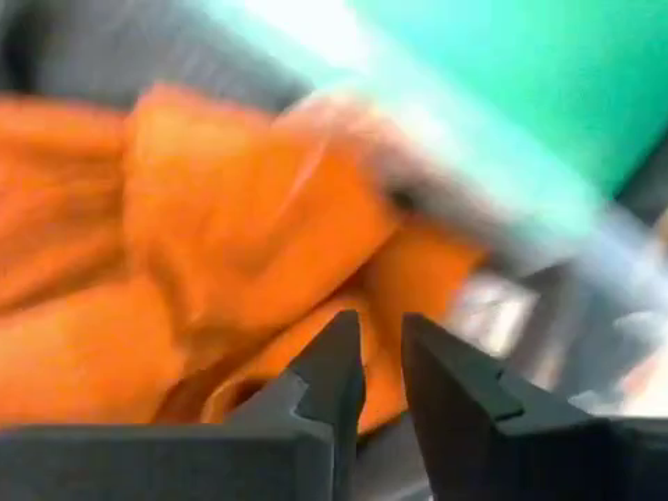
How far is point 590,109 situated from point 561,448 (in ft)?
0.872

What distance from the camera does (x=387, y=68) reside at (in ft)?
0.817

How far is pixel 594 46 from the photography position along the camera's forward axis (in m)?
0.244

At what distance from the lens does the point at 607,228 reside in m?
0.271

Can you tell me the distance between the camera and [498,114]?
0.257m

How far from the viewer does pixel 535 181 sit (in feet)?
0.879

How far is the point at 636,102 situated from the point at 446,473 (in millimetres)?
265

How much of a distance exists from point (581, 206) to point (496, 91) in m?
0.088

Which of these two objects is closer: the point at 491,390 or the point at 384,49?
the point at 491,390

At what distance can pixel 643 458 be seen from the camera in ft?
0.112

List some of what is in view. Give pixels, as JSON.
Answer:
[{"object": "rust orange towel", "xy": [139, 238]}]

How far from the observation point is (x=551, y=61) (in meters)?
0.247

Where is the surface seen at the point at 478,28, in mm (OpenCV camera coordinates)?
(78, -121, 243)

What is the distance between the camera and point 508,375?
0.072 m

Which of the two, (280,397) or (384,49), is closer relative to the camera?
(280,397)

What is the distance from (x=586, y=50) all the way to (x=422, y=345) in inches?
9.41

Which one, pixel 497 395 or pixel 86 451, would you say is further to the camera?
pixel 497 395

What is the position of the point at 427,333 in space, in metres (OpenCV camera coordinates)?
(0.019, 0.017, 0.090)
